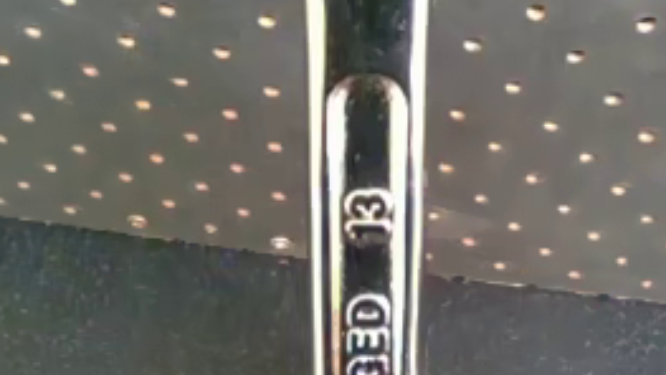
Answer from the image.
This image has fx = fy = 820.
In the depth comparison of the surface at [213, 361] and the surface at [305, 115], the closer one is the surface at [305, 115].
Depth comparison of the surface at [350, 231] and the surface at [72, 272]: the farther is the surface at [72, 272].
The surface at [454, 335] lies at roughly 29.0 cm from the camera.
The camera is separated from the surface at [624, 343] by 28.8 cm.
